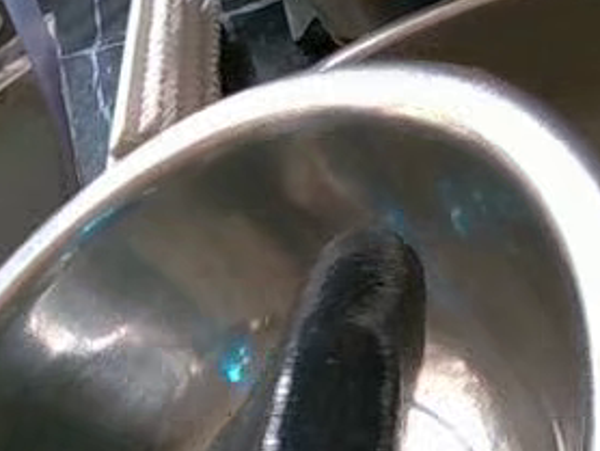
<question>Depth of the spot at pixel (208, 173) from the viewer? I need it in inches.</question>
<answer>5.2</answer>
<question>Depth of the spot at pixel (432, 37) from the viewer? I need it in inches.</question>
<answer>6.4</answer>
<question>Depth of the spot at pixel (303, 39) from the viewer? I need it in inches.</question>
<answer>8.9</answer>
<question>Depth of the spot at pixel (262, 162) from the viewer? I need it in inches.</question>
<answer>5.0</answer>
